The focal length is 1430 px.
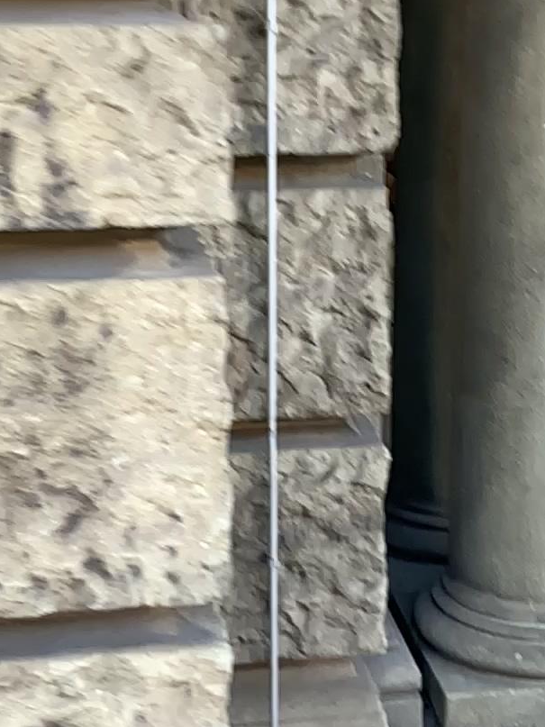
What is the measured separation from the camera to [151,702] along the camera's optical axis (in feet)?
6.33

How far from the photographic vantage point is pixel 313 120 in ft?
8.58

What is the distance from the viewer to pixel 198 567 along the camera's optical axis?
189cm

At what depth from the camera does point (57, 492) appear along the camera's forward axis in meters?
1.84

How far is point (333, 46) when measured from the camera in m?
2.60

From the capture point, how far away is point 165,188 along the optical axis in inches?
69.3

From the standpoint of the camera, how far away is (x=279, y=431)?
108 inches

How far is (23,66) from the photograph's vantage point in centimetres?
171

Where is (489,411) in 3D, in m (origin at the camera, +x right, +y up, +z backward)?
(0.48, -0.10, -3.14)

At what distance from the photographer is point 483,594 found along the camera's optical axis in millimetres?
3302
